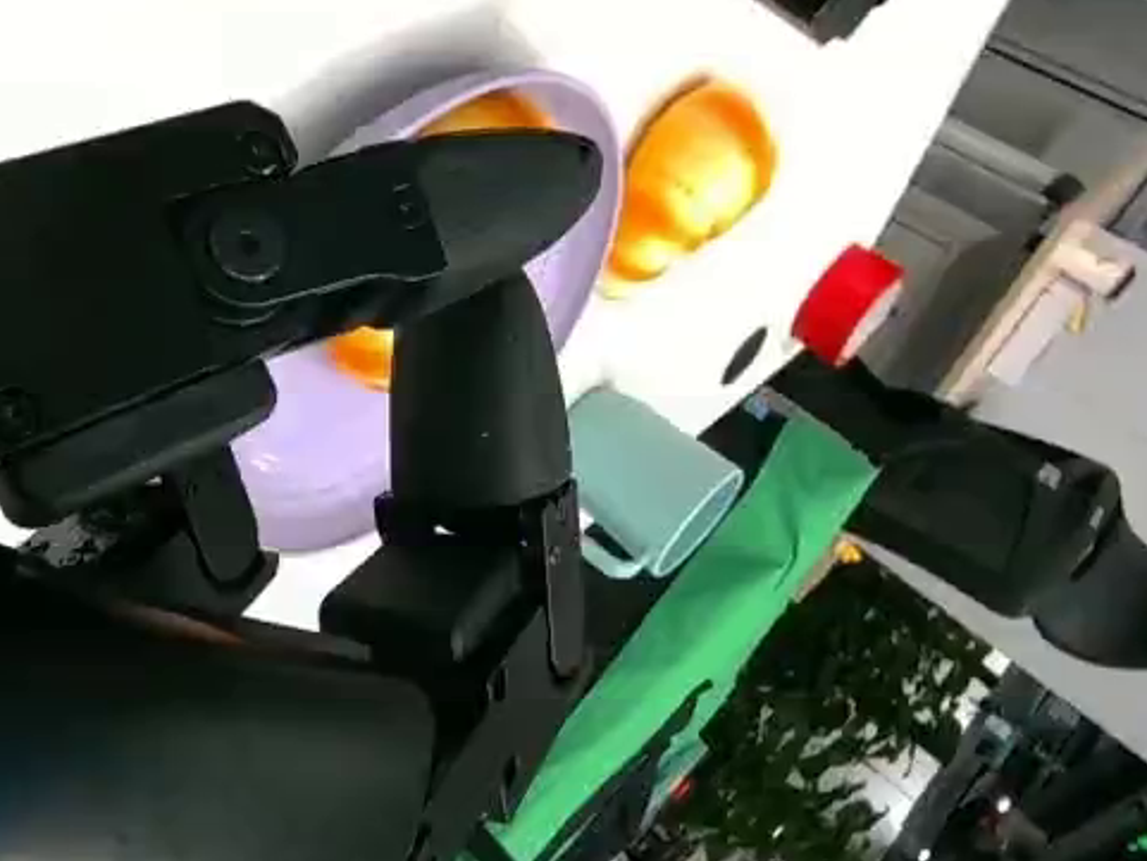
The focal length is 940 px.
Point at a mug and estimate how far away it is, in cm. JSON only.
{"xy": [645, 492], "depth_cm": 52.3}
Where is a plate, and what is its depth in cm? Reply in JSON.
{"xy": [296, 492], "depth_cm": 35.9}
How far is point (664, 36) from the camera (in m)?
0.367
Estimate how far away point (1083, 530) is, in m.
1.345
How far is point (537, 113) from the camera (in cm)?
31.2
